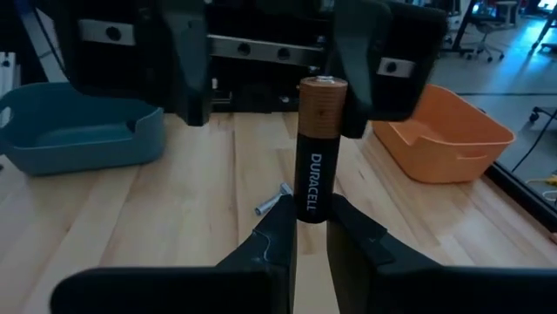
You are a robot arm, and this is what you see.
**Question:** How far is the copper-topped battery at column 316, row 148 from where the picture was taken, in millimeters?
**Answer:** Depth: 94 mm.

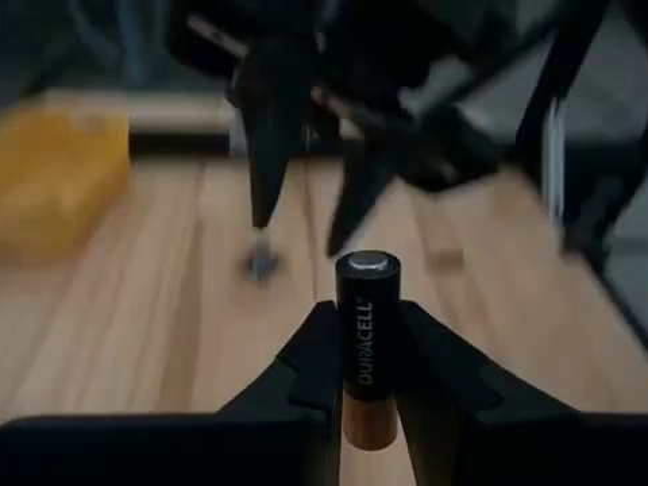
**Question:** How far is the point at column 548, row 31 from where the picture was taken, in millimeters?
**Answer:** Depth: 548 mm.

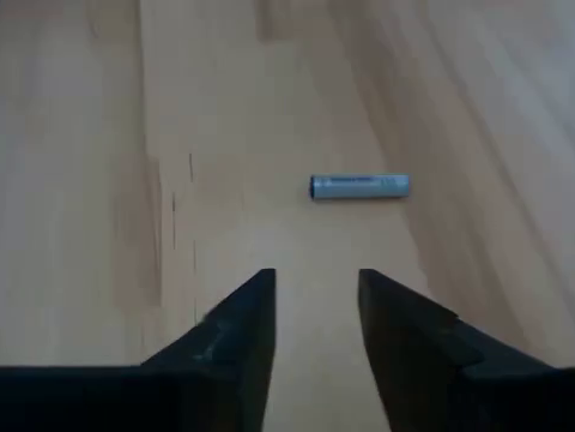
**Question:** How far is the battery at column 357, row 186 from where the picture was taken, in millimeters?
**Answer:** Depth: 174 mm.

